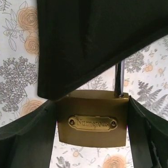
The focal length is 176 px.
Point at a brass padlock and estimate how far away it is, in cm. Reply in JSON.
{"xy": [92, 123], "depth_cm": 13.2}
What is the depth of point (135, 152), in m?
0.111
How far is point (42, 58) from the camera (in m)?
0.084
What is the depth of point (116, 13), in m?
0.070
